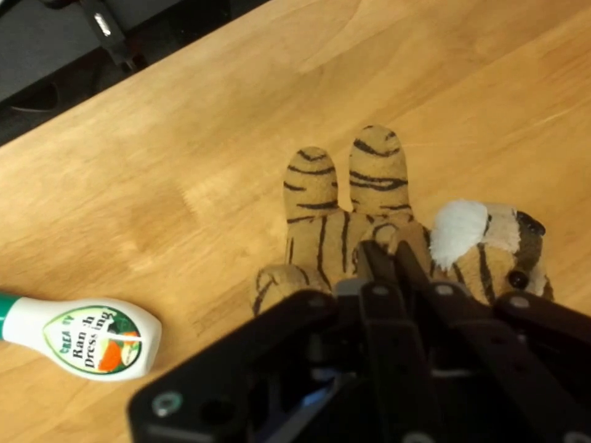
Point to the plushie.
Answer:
(312, 236)

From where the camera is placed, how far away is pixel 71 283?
1.254 ft

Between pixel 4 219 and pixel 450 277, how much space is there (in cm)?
36.6

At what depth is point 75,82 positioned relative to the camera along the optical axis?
18.16 inches

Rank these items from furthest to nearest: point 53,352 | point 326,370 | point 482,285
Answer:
point 53,352 > point 482,285 > point 326,370

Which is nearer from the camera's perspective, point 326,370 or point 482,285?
point 326,370

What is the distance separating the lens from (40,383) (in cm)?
37.9

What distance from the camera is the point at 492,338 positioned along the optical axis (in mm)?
98

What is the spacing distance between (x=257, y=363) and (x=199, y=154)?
31.7cm

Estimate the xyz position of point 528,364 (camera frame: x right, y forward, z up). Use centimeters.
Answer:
(4.6, 8.9, -2.8)

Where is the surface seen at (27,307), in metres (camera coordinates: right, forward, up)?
(-0.205, 0.349, -0.066)

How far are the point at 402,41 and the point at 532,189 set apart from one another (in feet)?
0.59

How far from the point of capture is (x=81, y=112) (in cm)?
38.6

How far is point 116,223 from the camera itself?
38.6 cm

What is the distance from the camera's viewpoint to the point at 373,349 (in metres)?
0.09

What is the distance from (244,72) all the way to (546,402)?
369 mm

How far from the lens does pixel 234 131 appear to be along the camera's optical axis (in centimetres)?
39.4

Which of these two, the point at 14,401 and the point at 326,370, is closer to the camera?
the point at 326,370
